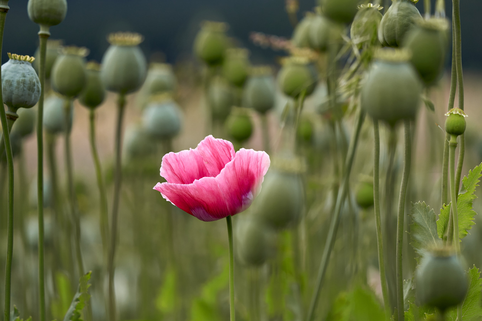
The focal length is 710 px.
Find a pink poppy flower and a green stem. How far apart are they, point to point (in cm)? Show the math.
Pink poppy flower: pixel (212, 178), depth ~ 53.8 cm
Green stem: pixel (379, 218), depth ~ 59.9 cm
Gap in the image plane ~ 14.2 cm
Depth gap = 59.9 - 53.8 = 6.1 cm
Straight-line distance = sqrt(gap in the image plane**2 + depth gap**2) = sqrt(14.2**2 + 6.1**2) = 15.5 cm
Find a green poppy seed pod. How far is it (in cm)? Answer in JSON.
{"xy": [391, 87], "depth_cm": 46.2}
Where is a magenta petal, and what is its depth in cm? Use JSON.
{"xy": [197, 198], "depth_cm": 54.5}
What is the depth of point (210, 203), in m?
0.546
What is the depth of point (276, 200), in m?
0.673
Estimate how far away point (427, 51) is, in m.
0.475
